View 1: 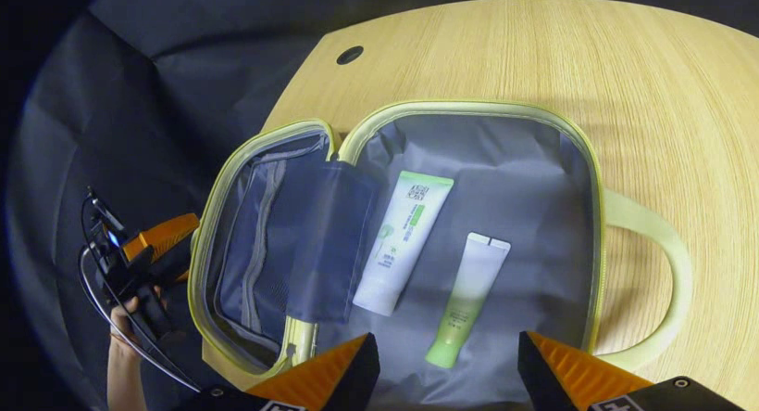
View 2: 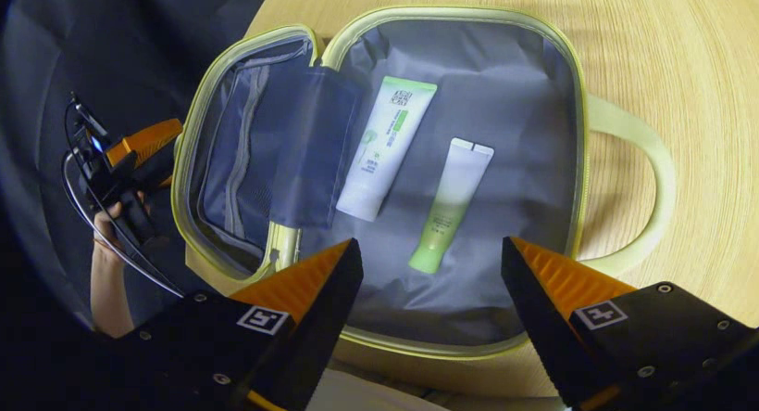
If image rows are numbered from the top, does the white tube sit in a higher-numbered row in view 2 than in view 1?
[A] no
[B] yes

A

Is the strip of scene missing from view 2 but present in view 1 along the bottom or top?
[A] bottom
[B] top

B

